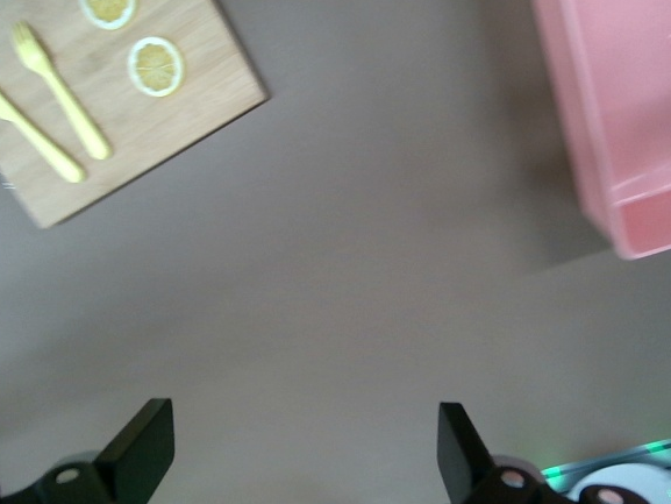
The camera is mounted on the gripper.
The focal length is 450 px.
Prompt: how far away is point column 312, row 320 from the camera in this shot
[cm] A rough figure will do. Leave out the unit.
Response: 58

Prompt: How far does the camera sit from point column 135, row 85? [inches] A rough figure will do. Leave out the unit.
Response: 19

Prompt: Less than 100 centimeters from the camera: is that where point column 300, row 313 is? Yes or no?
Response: yes

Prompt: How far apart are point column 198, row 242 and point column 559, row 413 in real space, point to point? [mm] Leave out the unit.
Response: 516

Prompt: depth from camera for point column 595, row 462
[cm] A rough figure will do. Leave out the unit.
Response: 61

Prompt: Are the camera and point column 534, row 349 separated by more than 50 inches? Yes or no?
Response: no

